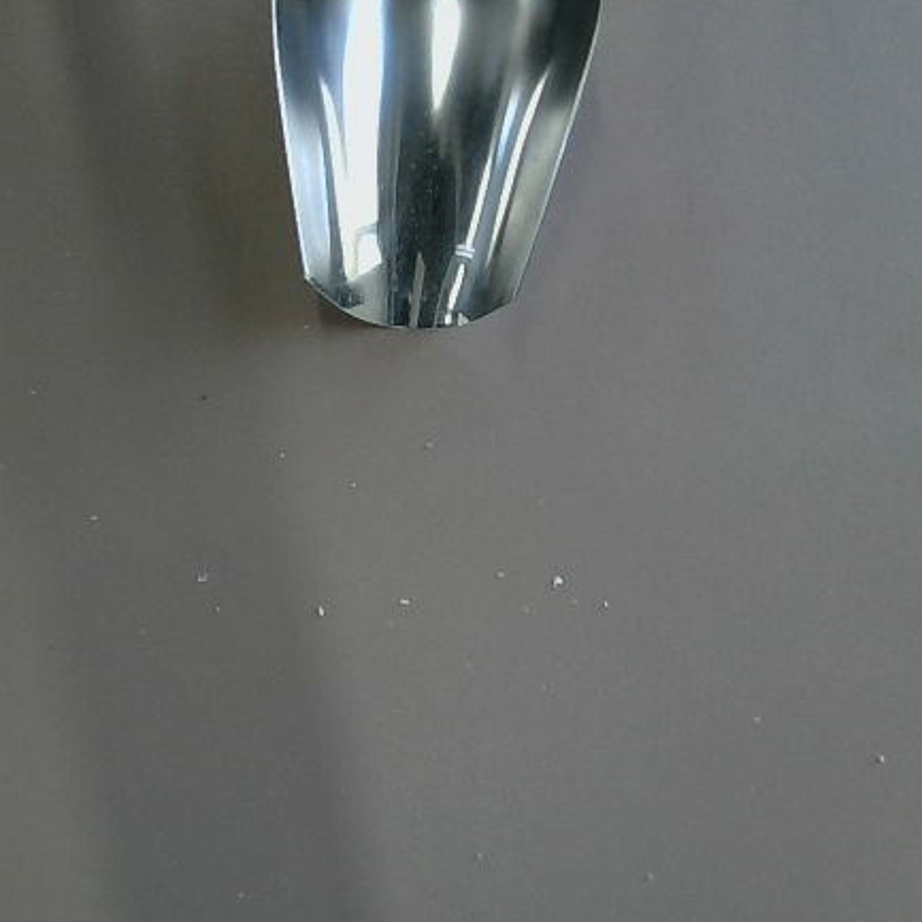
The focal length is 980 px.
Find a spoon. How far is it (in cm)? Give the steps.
Location: (435, 22)
Endpoints: (284, 113), (573, 113)
Apparent size = 573 - 284 = 289 px
Physical size ≈ 8.8 cm
Depth = focal length × physical size / apparent size = 980 × 8.8 / 289 = 29.8 cm
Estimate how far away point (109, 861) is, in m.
0.349
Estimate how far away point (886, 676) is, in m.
0.325
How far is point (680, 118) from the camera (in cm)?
32.1
